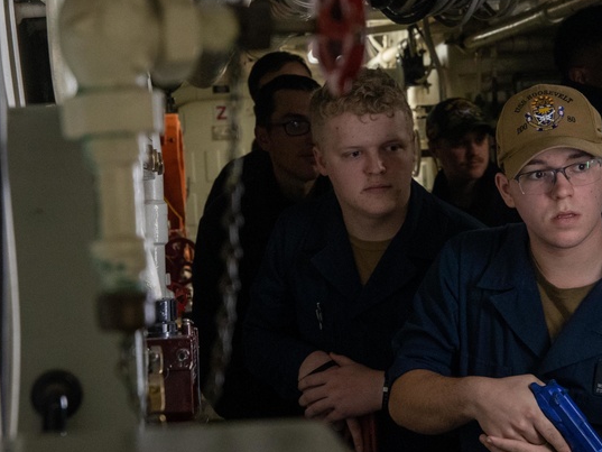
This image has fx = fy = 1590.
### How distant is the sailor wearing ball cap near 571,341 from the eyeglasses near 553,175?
The segment joining the eyeglasses near 553,175 and the sailor wearing ball cap near 571,341 has a length of 0.27 metres.

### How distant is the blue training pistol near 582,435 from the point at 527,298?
The segment joining the point at 527,298 and the blue training pistol near 582,435 has a length of 0.29 metres.

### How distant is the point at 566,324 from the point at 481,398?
The segment joining the point at 481,398 and the point at 566,324 has a length of 0.20 metres.

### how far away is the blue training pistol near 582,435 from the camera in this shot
The z-distance from the camera to the blue training pistol near 582,435 is 2.39 metres.

